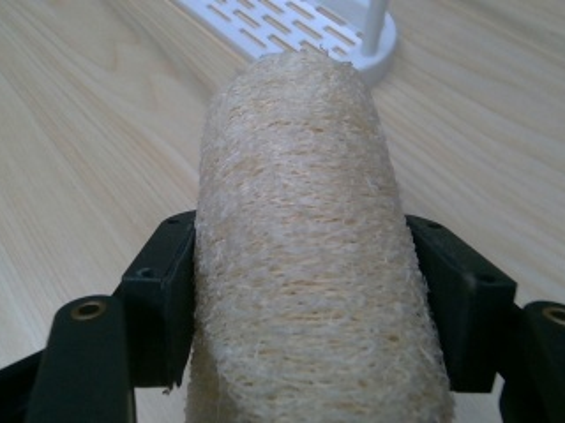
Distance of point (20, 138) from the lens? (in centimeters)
18.2 cm.
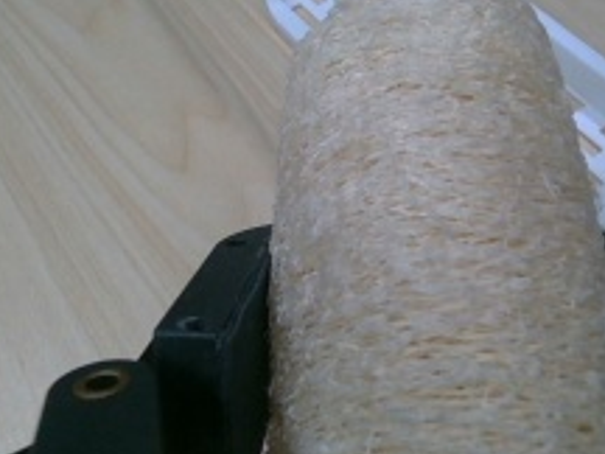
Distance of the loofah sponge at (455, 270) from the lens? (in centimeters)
6.8 cm.
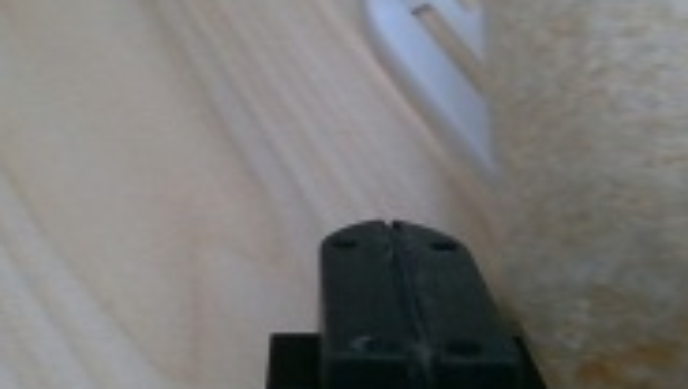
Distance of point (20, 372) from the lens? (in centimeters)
12.2 cm.
